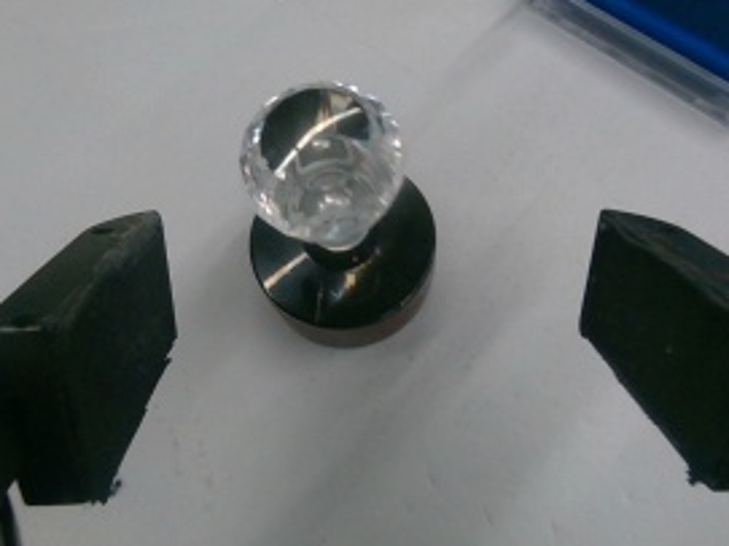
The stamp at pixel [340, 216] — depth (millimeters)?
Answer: Its depth is about 124 mm.
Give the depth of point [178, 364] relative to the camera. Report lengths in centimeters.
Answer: Approximately 17.9 cm.
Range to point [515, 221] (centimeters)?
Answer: The camera is 18.8 cm from point [515, 221].
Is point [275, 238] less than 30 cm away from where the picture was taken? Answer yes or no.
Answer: yes
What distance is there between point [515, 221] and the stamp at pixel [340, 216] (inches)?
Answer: About 3.3 in, straight-line.
